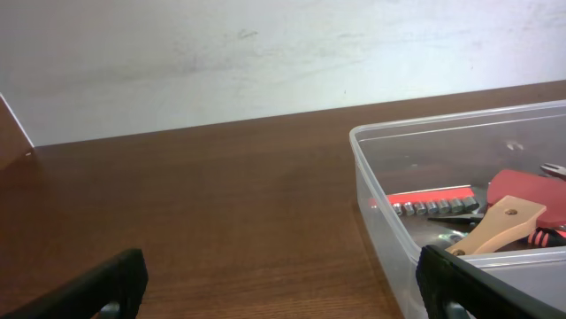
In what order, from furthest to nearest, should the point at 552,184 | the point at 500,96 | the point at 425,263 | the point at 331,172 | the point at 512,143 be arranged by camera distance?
the point at 500,96, the point at 331,172, the point at 512,143, the point at 552,184, the point at 425,263

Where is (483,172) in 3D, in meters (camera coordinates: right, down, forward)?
(0.245, 0.015, 0.349)

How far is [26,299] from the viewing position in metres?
0.29

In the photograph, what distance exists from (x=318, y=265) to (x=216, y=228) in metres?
0.14

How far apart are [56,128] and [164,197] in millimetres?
383

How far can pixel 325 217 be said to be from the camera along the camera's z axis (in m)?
0.34

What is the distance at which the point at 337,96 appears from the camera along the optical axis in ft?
2.00

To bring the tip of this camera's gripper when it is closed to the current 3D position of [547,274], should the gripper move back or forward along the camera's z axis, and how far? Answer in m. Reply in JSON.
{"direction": "forward", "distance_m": 0.074}

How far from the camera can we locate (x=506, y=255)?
0.536 ft

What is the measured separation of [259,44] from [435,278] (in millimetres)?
541

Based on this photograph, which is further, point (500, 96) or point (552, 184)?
point (500, 96)

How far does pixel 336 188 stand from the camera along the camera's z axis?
1.276 feet

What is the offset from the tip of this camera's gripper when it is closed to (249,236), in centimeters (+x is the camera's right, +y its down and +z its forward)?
(-3.8, 5.4, 23.9)

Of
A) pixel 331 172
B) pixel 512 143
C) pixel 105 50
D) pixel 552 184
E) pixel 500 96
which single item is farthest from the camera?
pixel 500 96

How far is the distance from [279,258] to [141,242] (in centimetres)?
17.4

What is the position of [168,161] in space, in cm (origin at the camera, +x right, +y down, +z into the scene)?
(-20.3, 0.2, 50.7)

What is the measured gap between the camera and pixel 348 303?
0.25 metres

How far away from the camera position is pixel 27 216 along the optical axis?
16.43 inches

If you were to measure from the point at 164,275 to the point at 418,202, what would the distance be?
29.2 cm

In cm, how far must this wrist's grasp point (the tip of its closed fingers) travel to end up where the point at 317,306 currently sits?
18.6

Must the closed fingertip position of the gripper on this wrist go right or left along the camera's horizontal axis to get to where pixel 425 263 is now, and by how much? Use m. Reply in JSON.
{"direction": "right", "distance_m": 0.046}

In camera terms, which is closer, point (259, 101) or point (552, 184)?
point (552, 184)

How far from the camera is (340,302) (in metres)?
0.25

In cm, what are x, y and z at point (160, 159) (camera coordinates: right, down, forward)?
(-22.3, -0.3, 52.0)

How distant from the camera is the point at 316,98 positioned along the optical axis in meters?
0.61

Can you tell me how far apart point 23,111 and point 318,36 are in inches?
24.37

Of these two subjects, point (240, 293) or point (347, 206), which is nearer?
point (240, 293)
